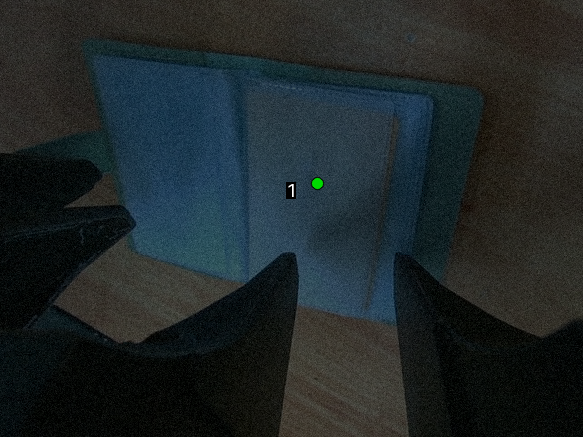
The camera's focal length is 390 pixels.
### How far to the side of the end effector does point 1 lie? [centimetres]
Should be 0.5 cm left.

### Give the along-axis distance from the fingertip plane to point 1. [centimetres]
It's 2.4 cm.

